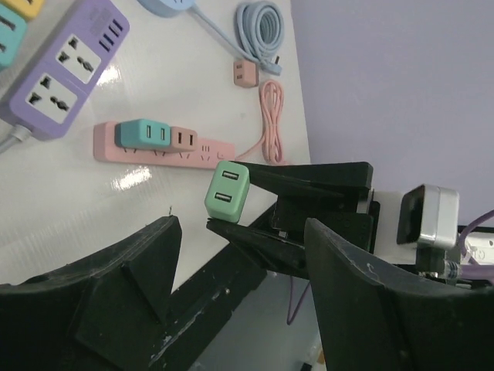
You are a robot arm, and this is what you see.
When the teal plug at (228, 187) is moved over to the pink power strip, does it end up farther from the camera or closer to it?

farther

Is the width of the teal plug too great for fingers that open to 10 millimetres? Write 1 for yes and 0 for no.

1

